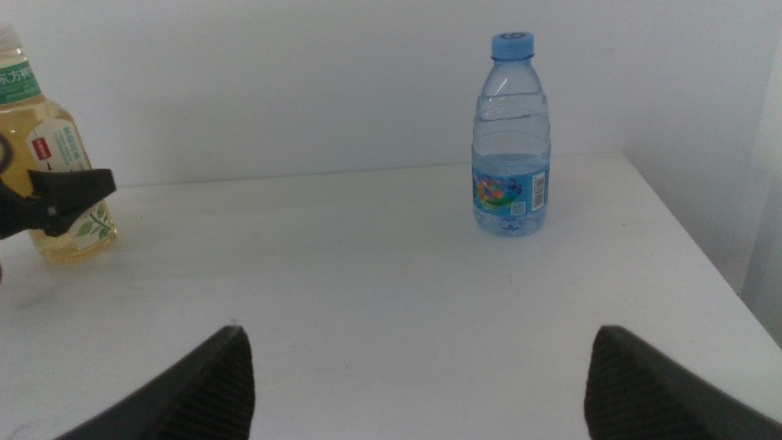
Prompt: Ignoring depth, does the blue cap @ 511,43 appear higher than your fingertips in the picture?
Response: yes

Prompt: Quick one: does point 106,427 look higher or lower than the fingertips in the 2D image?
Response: lower

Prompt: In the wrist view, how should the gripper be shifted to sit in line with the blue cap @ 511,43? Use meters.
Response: 0.085 m right / 0.055 m up

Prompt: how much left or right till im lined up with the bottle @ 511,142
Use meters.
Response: 0.091 m right

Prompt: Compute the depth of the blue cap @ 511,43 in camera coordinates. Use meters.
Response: 0.425 m

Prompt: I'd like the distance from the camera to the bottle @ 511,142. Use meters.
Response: 0.449 m

